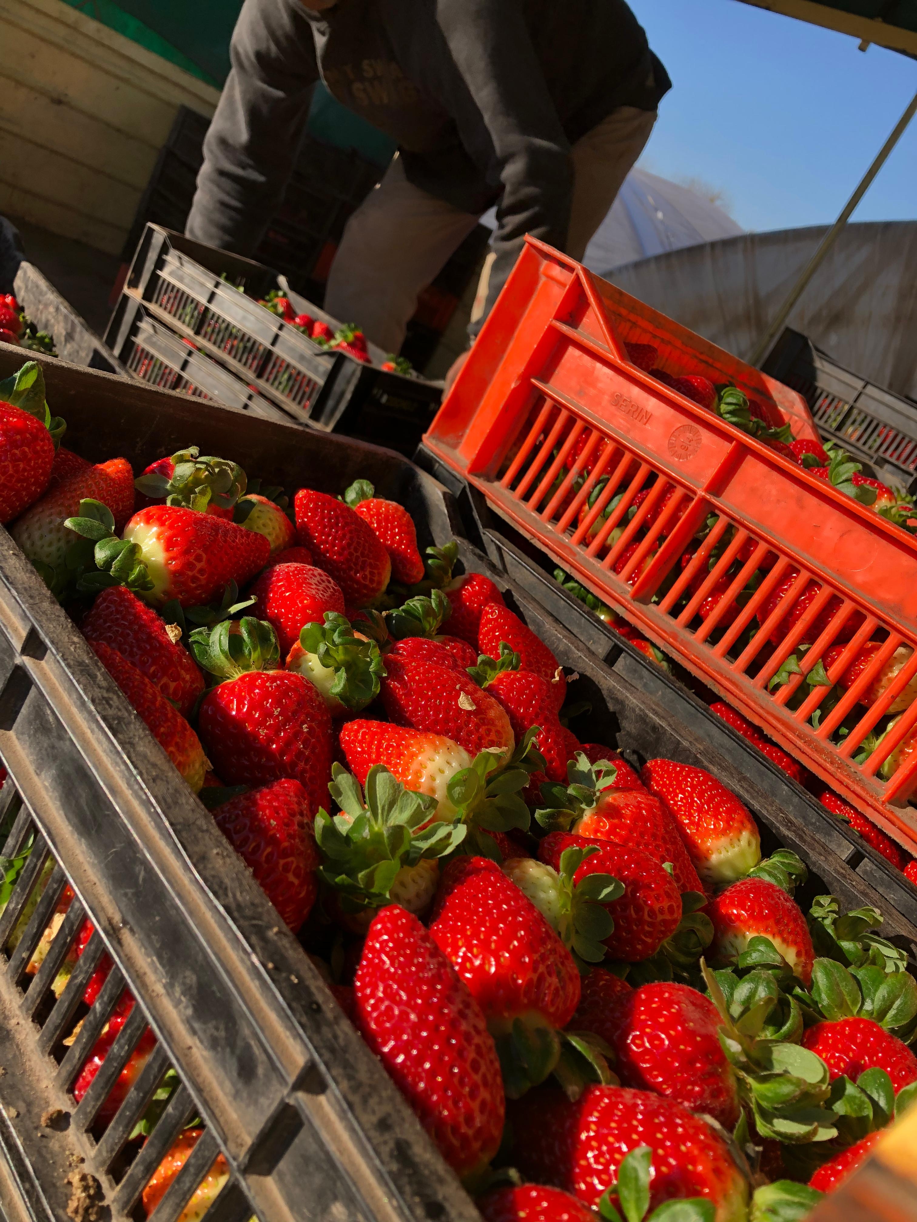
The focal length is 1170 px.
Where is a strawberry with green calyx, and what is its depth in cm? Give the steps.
Position in the image: (508, 967)
Opposite edges: (461, 857), (549, 1072)
Span in the image = √((549 − 461)² + (1072 − 857)²) = 232 px
Physical span ≈ 5.3 cm
Depth = focal length × physical span ÷ span in the image = 1170 × 5.3 ÷ 232 = 26.7 cm
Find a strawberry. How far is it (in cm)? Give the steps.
Position in the image: (431, 1038)
Opposite edges: (379, 913), (484, 1165)
Span in the image = √((484 − 379)² + (1165 − 913)²) = 273 px
Physical span ≈ 5.7 cm
Depth = focal length × physical span ÷ span in the image = 1170 × 5.7 ÷ 273 = 24.4 cm
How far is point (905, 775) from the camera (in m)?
0.39
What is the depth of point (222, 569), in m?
0.36
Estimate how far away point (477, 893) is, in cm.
27.8
